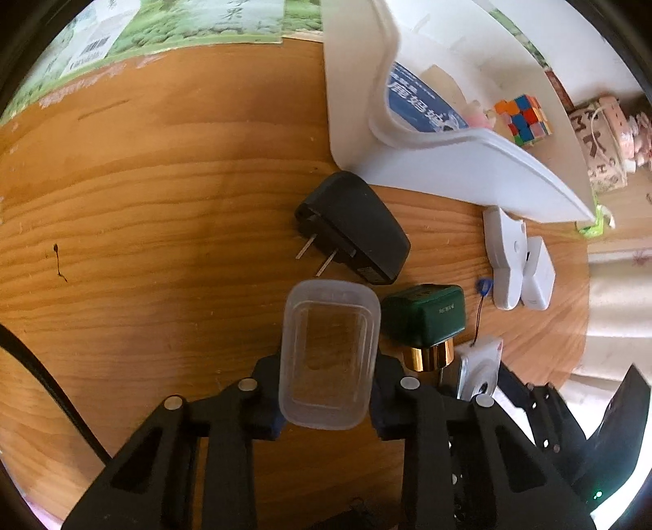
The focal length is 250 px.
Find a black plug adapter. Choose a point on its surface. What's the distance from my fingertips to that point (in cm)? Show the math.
Where the fingertips would meet: pixel (326, 338), depth ≈ 13.1 cm
Black plug adapter: pixel (352, 228), depth ≈ 11.3 cm
Ahead = object depth − fingertip depth = 11.3 − 13.1 = -1.8 cm
Right of the fingertips ≈ 1.2 cm
Down from the fingertips ≈ -5.5 cm
Distance = √(ahead² + right² + down²) = √((-1.8)² + 1.2² + (-5.5)²) = 5.9 cm
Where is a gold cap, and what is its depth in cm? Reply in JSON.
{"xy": [429, 356], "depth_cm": 12.1}
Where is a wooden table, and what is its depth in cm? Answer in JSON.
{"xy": [162, 228], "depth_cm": 10.6}
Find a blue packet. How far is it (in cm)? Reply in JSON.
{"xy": [419, 102], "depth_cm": 11.9}
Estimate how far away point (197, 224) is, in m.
0.113
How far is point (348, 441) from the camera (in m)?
0.135
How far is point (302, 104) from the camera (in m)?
0.133
